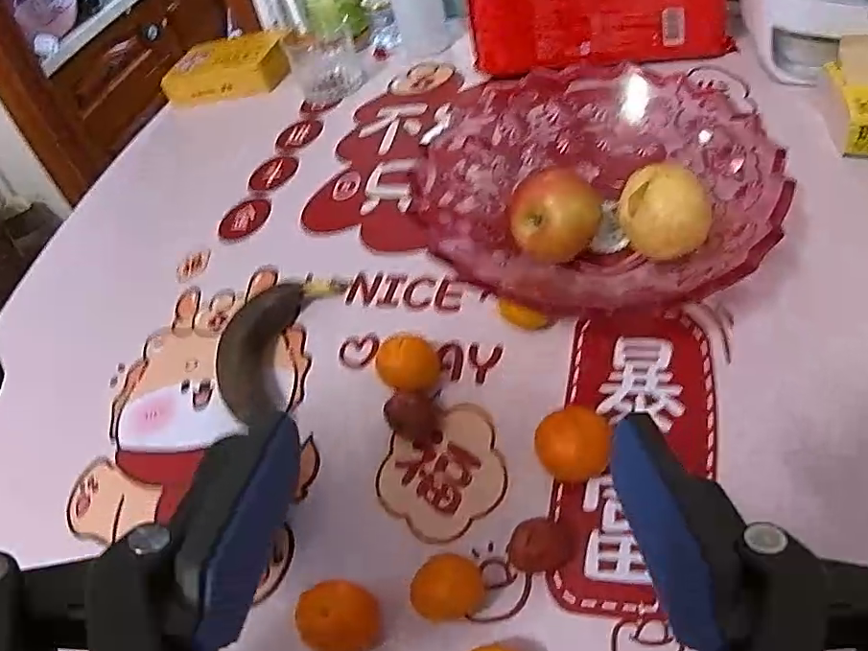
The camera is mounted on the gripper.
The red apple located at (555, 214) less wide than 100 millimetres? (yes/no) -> yes
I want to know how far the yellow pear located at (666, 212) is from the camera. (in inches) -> 14.2
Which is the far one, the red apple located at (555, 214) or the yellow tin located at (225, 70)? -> yellow tin
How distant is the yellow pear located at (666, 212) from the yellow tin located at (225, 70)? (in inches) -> 23.5
